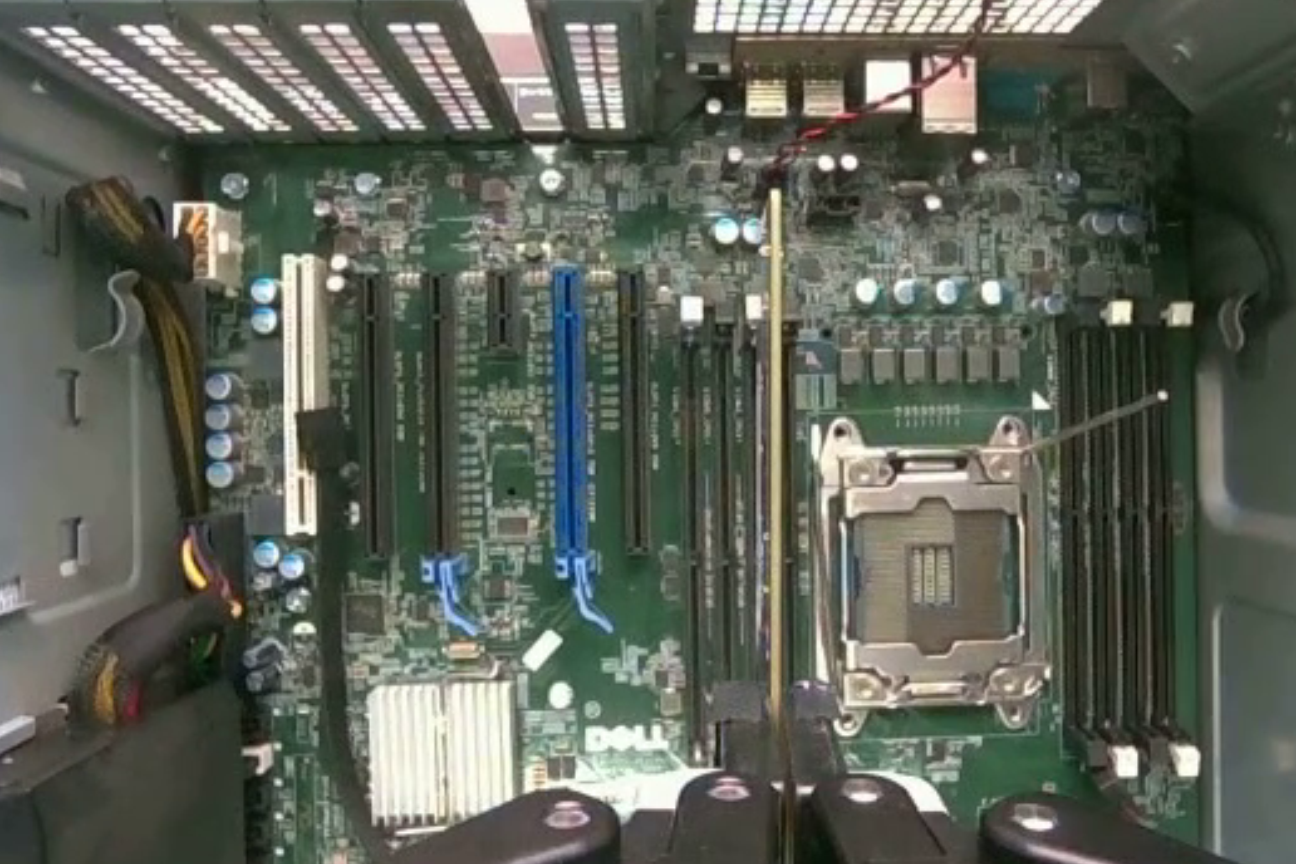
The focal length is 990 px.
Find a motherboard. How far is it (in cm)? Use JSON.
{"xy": [533, 330], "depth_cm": 31.9}
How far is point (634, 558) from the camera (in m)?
0.32
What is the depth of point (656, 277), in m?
0.32
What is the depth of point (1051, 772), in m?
0.33
